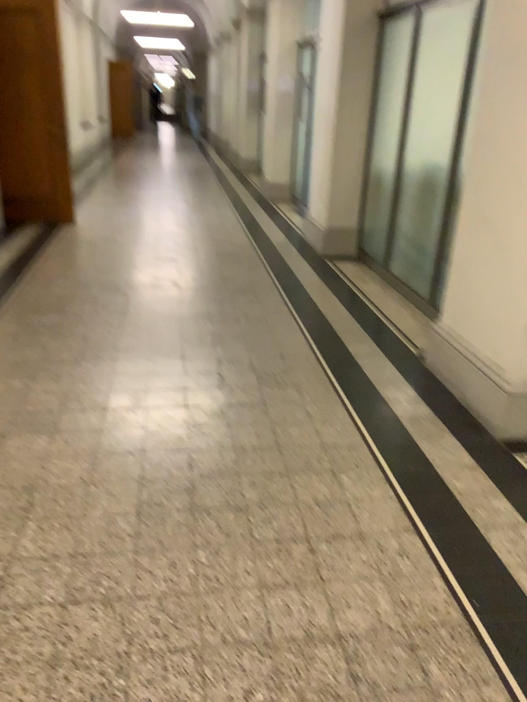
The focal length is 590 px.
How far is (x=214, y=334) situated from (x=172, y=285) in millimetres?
1070

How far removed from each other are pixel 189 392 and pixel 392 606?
159cm

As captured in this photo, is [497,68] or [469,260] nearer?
[497,68]

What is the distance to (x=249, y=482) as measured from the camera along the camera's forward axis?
2.39 metres

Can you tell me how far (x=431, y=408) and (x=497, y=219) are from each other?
987mm

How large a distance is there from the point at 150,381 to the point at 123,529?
3.89ft

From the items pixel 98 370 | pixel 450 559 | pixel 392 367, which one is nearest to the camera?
pixel 450 559

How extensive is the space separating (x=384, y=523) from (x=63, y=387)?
5.94 ft

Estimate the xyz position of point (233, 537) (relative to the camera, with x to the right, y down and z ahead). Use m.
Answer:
(-0.11, 0.67, 2.08)

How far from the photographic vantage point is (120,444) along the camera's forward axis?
260cm

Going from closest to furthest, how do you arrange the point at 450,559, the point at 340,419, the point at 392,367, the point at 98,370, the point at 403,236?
1. the point at 450,559
2. the point at 340,419
3. the point at 98,370
4. the point at 392,367
5. the point at 403,236

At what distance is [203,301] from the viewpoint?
4414 millimetres

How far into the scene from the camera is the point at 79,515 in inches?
84.7

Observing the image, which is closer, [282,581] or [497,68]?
[282,581]

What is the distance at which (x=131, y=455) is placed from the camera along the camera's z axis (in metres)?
2.53

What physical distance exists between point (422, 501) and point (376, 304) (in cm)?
247

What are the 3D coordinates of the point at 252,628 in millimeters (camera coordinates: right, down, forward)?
(-36, 826, 1732)

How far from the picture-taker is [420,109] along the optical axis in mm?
4391

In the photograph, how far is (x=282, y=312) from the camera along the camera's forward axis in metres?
4.27

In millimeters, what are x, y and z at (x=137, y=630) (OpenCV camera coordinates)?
(-372, 823, 1709)

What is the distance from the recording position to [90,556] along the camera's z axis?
6.44 ft

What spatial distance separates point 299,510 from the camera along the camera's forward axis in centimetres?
224

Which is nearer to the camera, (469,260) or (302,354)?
(469,260)
